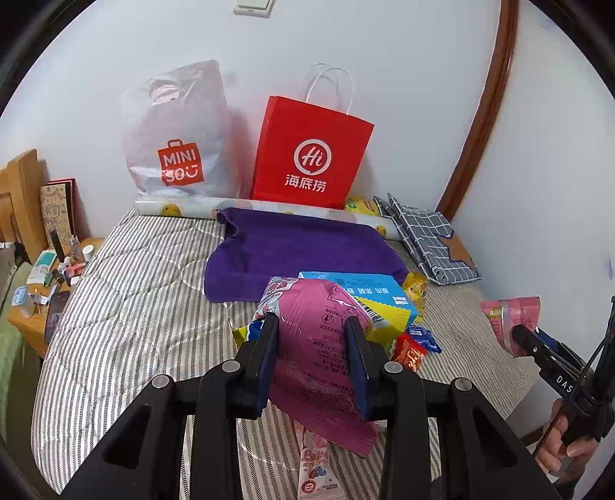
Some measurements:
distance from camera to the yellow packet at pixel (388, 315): 13 cm
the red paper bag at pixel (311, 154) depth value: 49 cm
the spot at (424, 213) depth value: 71 cm
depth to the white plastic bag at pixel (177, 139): 35 cm
